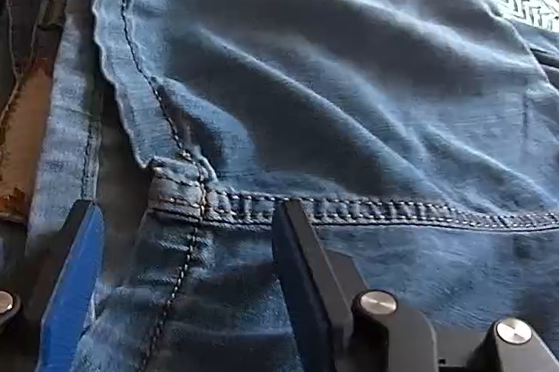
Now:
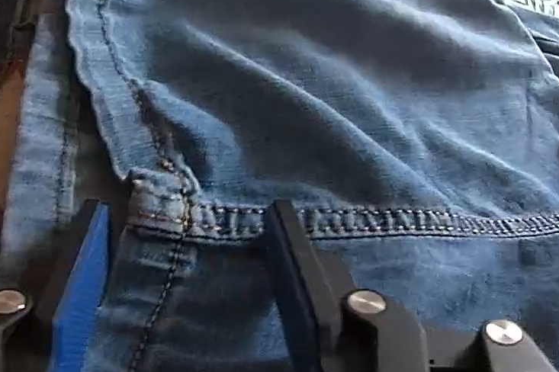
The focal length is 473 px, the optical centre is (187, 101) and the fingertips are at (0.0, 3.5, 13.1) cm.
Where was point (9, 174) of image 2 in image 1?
[37, 162]
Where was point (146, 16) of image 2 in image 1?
[165, 19]
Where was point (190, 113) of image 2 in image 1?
[206, 109]
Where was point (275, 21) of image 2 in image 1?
[284, 27]
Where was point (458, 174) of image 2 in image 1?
[456, 174]
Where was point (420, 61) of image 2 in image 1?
[420, 68]
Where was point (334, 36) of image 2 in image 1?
[339, 43]
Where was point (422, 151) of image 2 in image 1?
[421, 151]
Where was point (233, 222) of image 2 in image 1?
[247, 208]
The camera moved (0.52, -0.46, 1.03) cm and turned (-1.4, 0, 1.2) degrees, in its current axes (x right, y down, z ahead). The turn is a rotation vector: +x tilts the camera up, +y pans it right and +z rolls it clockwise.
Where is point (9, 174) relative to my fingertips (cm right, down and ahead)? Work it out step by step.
In image 1: (37, 162)
Lens distortion: too large to triangulate
Depth: about 12.3 cm
Right of the camera: about -4.9 cm
Down from the camera: about 2.0 cm
From the fingertips = (right, down, depth) - fingertips = (-4.9, 2.0, 12.3) - (0.0, 3.5, 13.1) = (-4.9, -1.5, -0.8) cm
Between the fingers? maybe
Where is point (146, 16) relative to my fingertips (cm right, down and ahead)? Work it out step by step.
In image 1: (165, 19)
Lens distortion: small
Corrected for the turn = (165, 19) rotated by (1.4, 0, -1.2) degrees = (163, 8)
Disparity in x = 163 - 146 = 17 px
Pixels from centre = 163 - 187 = -24 px
Depth = (focal length * move right - pixels from centre * move ahead) / disparity = (473 * 0.52 - (-24) * 1.03) / 17 = (245.96 - (-24.72)) / 17 = 270.68 / 17 = 15.9 cm
Right of the camera = (x - centre x) * depth / focal length = (146 - 187) * 15.9 / 473 = -1.4 cm
Down from the camera = (y - centre y) * depth / focal length = (16 - 101) * 15.9 / 473 = -2.9 cm
From the fingertips = (right, down, depth) - fingertips = (-1.4, -2.9, 15.9) - (0.0, 3.5, 13.1) = (-1.4, -6.4, 2.8) cm
Between the fingers? no
